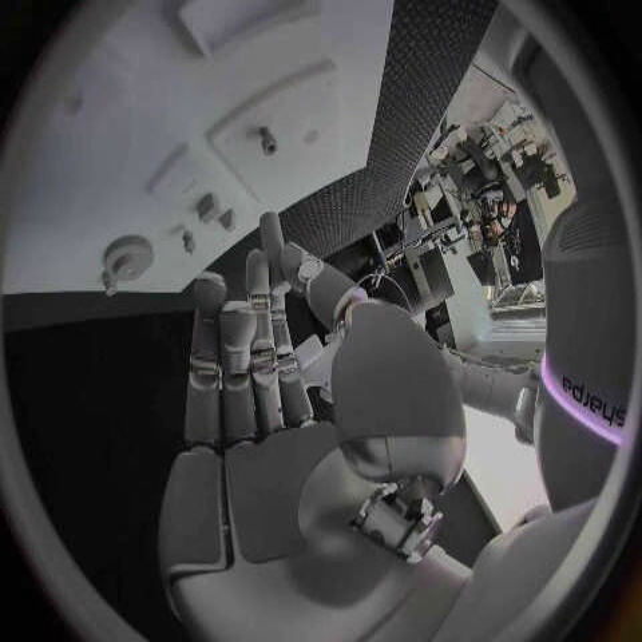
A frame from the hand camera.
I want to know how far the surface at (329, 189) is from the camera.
Close to 27.4 cm.
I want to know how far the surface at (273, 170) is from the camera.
Close to 17.6 cm.
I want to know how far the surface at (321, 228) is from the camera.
Close to 40.8 cm.
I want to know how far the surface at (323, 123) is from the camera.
Close to 14.2 cm.
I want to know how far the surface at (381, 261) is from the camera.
Close to 110.6 cm.
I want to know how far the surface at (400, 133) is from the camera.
Close to 19.2 cm.
